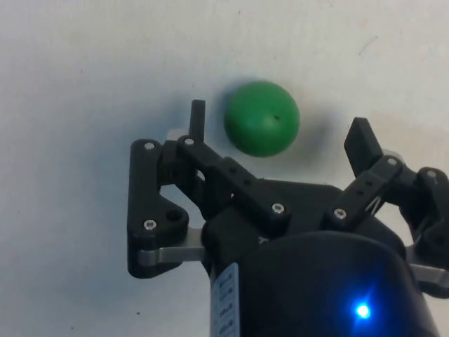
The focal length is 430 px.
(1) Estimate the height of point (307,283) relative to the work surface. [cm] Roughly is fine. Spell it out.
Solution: seventeen centimetres
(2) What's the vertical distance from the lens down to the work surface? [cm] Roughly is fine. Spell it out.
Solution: twenty-three centimetres
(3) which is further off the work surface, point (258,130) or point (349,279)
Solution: point (349,279)
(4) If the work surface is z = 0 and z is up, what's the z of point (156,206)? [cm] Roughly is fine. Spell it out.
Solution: twelve centimetres
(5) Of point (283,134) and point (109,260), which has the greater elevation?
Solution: point (283,134)
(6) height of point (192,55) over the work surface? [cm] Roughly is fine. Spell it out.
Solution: zero centimetres
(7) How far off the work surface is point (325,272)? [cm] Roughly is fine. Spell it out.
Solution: sixteen centimetres
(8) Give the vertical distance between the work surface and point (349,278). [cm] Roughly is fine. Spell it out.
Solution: seventeen centimetres
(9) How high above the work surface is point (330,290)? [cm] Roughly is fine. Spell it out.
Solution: seventeen centimetres
